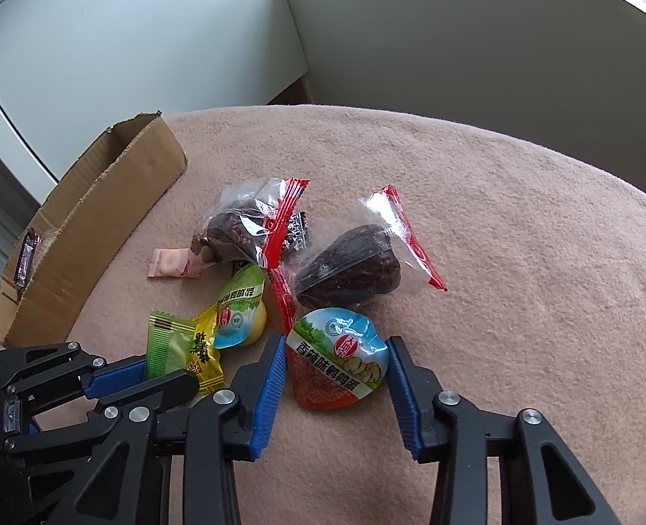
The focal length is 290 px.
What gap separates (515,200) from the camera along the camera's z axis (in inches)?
5.68

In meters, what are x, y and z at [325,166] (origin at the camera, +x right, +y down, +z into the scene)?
(0.002, -0.067, 0.195)

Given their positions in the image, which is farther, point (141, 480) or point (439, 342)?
point (439, 342)

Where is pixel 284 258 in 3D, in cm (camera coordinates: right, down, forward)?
(-1.8, -0.2, 13.5)

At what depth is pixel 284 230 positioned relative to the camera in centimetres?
13.8

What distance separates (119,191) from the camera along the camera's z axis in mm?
189

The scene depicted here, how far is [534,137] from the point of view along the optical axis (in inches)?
18.48

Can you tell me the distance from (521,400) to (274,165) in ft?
0.706

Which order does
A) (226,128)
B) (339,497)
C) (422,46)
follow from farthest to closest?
(422,46) → (226,128) → (339,497)

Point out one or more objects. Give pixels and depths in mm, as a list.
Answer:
- cardboard box [96,236]: 182 mm
- red sealed cup [336,363]: 106 mm

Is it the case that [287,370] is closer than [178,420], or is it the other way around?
[178,420]

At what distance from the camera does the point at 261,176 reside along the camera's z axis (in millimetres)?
205

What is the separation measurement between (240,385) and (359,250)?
2.66 inches

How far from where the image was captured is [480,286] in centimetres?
12.4

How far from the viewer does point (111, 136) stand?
0.896 feet

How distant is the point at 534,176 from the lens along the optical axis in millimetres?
150

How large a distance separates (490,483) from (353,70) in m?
0.745

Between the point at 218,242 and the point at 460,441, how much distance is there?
0.139 metres
